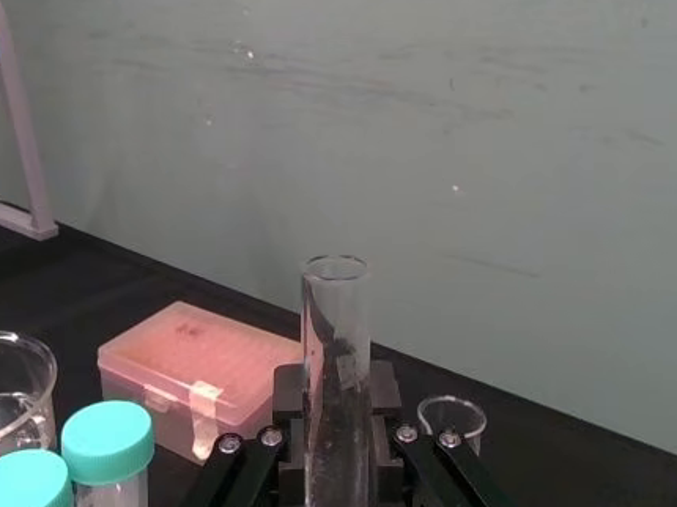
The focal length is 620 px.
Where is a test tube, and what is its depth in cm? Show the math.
Pixel: (331, 433)
Endpoints: (305, 383), (368, 381)
Span in pixels = sqrt((368 - 305)^2 + (383 - 381)^2) = 63 px
Real span: about 1.6 cm
Depth = focal length * real span / span in pixels = 620 * 1.6 / 63 = 15.7 cm
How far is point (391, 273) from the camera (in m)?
0.842
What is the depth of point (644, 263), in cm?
65.0
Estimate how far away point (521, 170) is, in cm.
70.6
